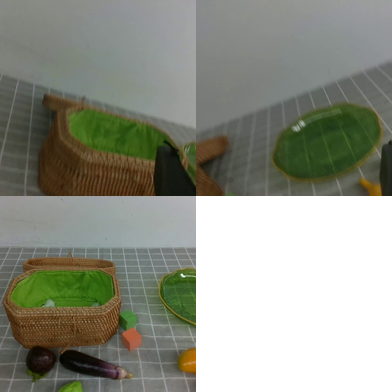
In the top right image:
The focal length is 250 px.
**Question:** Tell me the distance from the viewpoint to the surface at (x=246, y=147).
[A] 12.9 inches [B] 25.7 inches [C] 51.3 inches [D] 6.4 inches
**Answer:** B

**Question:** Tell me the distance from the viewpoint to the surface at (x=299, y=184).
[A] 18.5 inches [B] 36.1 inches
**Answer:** A

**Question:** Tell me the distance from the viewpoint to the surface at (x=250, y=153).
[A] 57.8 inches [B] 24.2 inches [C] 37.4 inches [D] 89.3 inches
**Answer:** B

